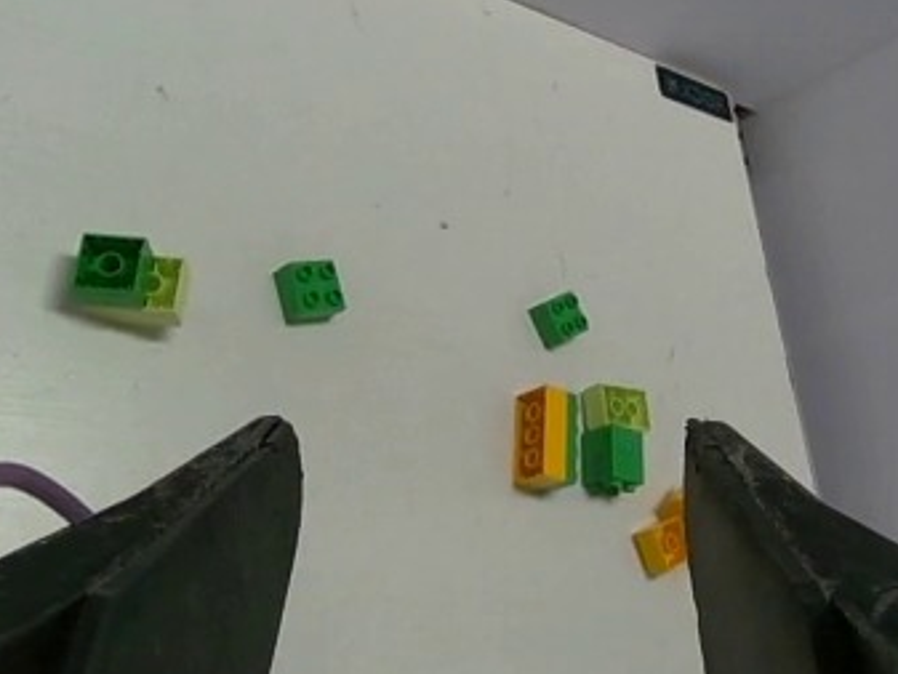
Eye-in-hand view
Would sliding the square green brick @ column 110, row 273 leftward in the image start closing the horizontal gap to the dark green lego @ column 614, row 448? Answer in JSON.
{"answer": "no"}
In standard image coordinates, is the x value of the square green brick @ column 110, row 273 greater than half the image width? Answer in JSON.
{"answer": "no"}
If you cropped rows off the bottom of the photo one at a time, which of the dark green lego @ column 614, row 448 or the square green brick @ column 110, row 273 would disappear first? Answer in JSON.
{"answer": "the dark green lego"}
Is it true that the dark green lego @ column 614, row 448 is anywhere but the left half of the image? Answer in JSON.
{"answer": "yes"}
